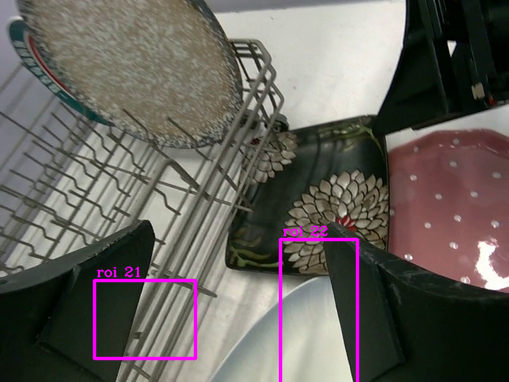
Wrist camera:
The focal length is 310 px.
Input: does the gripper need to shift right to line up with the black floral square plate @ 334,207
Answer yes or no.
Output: yes
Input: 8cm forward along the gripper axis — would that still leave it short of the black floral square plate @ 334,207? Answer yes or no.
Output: yes
